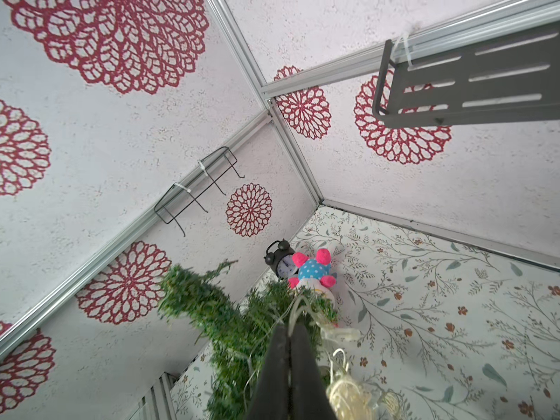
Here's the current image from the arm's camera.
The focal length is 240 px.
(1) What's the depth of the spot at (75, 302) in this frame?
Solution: 57.2 cm
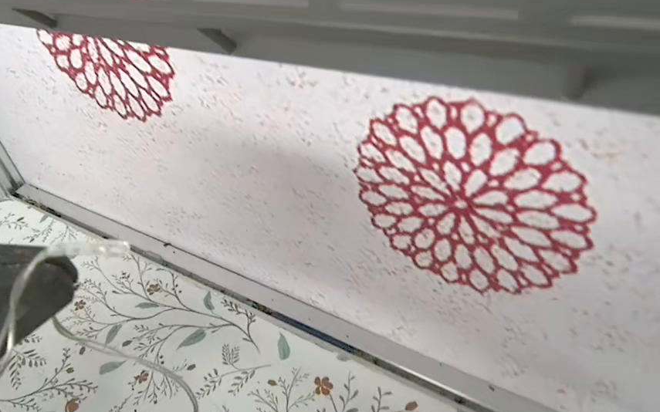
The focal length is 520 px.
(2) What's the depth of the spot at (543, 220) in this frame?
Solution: 36.8 cm
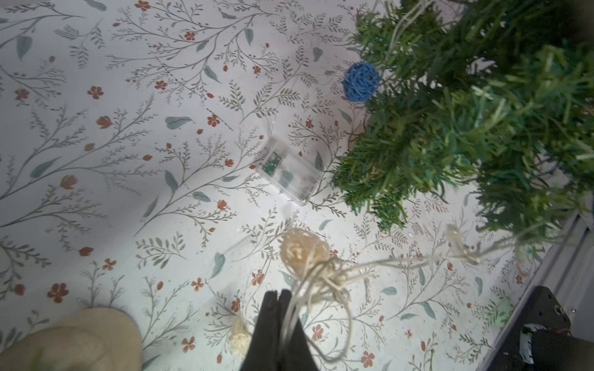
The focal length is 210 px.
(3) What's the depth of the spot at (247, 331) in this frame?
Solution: 23.2 cm
